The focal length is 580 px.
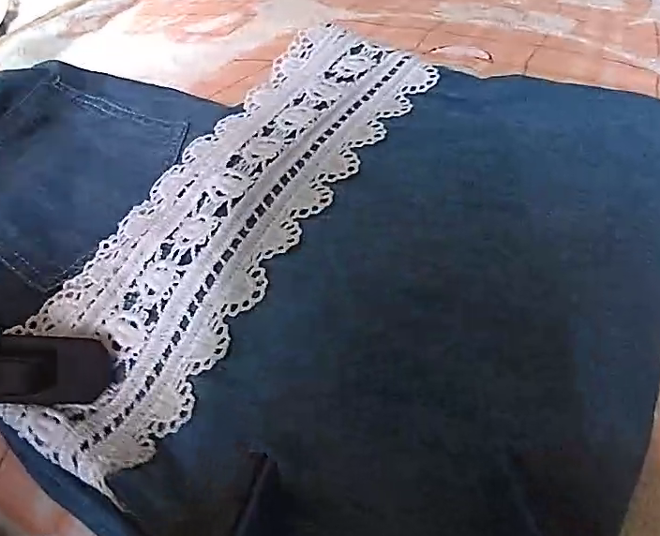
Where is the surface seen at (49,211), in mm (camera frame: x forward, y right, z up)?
(211, -113, 25)

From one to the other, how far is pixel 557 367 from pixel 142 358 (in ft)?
0.37

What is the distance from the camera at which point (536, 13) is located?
0.38 m

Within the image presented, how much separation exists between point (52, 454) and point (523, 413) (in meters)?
0.12

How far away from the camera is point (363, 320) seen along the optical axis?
0.489 ft

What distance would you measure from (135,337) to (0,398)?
45 mm

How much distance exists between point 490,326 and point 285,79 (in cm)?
14.4

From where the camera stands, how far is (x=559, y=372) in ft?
0.42

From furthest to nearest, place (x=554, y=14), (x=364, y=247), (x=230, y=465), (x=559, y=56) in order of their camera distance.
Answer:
(x=554, y=14) → (x=559, y=56) → (x=364, y=247) → (x=230, y=465)

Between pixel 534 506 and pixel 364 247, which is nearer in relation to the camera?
pixel 534 506

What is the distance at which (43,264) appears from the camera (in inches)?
7.52

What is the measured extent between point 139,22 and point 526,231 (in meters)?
0.48

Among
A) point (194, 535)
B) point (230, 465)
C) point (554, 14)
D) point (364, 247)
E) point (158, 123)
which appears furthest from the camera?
point (554, 14)

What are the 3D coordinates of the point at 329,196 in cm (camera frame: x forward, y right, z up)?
(18.4, 0.0, 2.3)

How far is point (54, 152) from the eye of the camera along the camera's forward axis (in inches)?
9.41

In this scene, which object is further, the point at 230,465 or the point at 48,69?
the point at 48,69

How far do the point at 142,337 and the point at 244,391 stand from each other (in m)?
0.04

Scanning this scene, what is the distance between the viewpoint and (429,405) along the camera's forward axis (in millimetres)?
129

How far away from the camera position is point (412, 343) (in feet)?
0.46

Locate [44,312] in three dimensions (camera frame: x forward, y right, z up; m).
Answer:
(0.175, -0.096, -0.013)

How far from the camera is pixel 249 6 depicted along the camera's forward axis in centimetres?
47.0

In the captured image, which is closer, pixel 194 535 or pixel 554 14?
pixel 194 535

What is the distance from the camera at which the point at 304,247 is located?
0.562 ft
